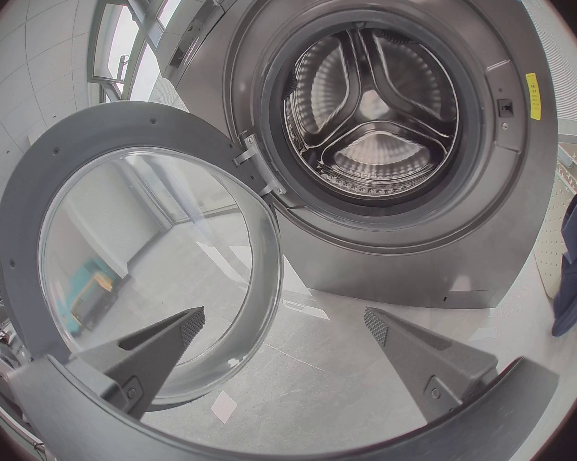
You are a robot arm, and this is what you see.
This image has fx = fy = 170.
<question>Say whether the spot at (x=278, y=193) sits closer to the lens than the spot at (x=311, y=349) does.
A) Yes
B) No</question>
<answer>A)</answer>
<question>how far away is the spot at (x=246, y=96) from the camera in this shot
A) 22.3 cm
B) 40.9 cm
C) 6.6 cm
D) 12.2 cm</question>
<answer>A)</answer>
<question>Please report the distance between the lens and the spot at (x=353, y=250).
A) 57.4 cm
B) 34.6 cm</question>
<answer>B)</answer>
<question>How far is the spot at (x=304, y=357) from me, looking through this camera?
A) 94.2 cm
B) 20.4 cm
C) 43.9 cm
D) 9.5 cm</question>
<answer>C)</answer>
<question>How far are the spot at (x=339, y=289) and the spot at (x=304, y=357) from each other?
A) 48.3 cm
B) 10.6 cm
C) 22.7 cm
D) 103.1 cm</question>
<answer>C)</answer>
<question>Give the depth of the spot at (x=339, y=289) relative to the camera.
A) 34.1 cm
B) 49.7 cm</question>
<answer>B)</answer>
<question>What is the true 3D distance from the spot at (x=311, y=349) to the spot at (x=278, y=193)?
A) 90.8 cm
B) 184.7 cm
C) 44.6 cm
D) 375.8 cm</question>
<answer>C)</answer>
